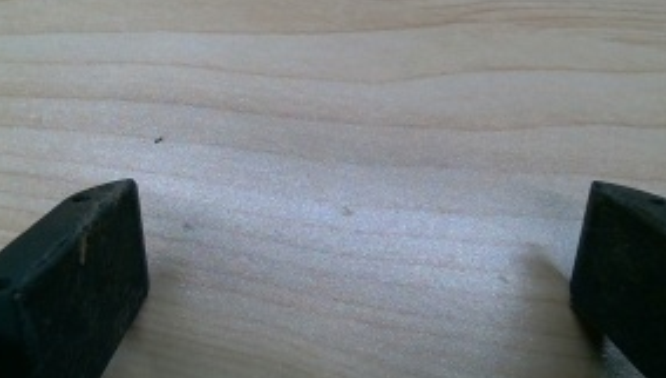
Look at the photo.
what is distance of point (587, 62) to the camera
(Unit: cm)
12.7
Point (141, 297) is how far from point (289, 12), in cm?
7.9
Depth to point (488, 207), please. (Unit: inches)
4.3
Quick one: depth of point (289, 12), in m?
0.132
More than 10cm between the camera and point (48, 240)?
no
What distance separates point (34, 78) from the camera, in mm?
120
